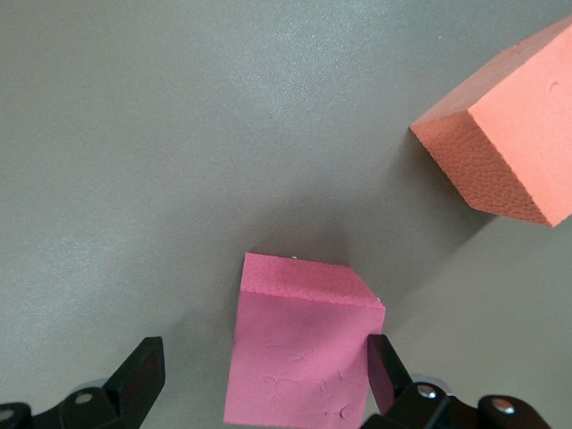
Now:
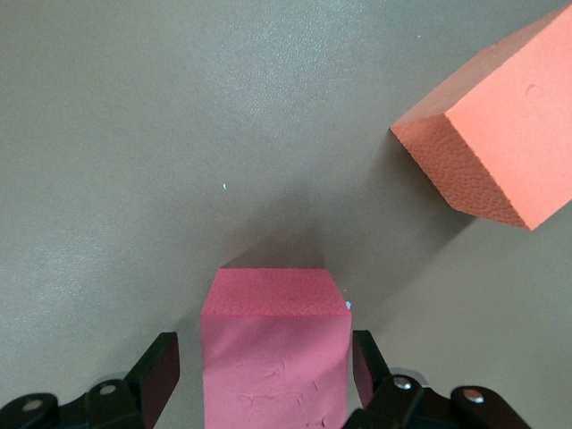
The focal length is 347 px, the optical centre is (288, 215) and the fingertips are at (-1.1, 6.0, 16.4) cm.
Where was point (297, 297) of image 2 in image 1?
[329, 287]
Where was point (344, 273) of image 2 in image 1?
[362, 270]
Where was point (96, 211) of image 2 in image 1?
[123, 204]
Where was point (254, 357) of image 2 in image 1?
[286, 340]
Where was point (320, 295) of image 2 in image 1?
[351, 288]
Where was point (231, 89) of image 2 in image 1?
[255, 88]
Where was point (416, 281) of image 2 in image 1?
[433, 280]
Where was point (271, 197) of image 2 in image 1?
[291, 193]
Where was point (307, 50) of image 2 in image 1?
[329, 50]
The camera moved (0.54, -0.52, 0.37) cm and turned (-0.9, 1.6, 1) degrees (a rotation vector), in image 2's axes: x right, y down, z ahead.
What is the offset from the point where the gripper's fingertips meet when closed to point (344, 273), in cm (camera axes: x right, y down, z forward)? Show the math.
In image 1: (362, 270)
Lens distortion: small
Without the rotation = (362, 270) rotated by (0.9, -1.6, -1) degrees = (353, 263)
Disparity in y = 263 - 273 = -10 px
Pixels from centre = 263 - 215 = 48 px
Depth = (focal length · move down - pixels from centre · move ahead) / disparity = (347 · (-0.52) - 48 · 0.37) / (-10) = (-180.44 - 17.76) / (-10) = -198.2 / (-10) = 19.8 cm
Right of the camera = (x - centre x) · depth / focal length = (344 - 288) · 19.8 / 347 = 3.2 cm
Down from the camera = (y - centre y) · depth / focal length = (273 - 215) · 19.8 / 347 = 3.3 cm
Offset = (right, down, depth) - fingertips = (3.2, 3.3, 19.8) - (-1.1, 6.0, 16.4) = (4.3, -2.7, 3.4) cm
Between the fingers? no
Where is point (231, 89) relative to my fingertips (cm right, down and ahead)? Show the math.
In image 1: (255, 88)
Lens distortion: small
Without the rotation = (255, 88) rotated by (0.9, -1.6, -1) degrees = (243, 82)
Disparity in x = 243 - 231 = 12 px
Pixels from centre = 243 - 288 = -45 px
Depth = (focal length · move right - pixels from centre · move ahead) / disparity = (347 · 0.54 - (-45) · 0.37) / 12 = (187.38 - (-16.65)) / 12 = 204.03 / 12 = 17.0 cm
Right of the camera = (x - centre x) · depth / focal length = (231 - 288) · 17.0 / 347 = -2.8 cm
Down from the camera = (y - centre y) · depth / focal length = (89 - 215) · 17.0 / 347 = -6.2 cm
Offset = (right, down, depth) - fingertips = (-2.8, -6.2, 17.0) - (-1.1, 6.0, 16.4) = (-1.7, -12.2, 0.6) cm
Between the fingers? no
